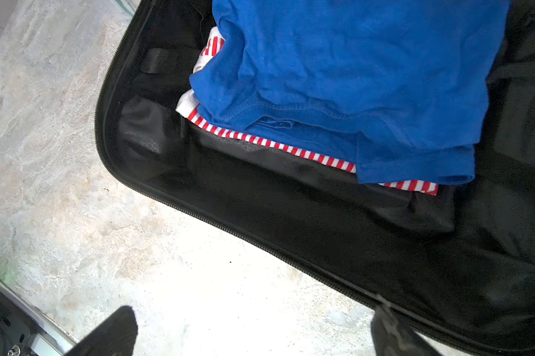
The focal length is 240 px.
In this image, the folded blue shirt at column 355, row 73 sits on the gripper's right.
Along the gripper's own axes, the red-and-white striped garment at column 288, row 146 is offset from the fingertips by 0.044 meters right, 0.006 meters up and 0.175 meters forward.
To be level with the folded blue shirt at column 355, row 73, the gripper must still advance 0.187 meters.
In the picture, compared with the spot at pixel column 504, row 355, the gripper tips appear higher.
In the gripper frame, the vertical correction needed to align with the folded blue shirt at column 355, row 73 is 0.070 meters up.
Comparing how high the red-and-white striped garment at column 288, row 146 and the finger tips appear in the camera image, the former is higher.
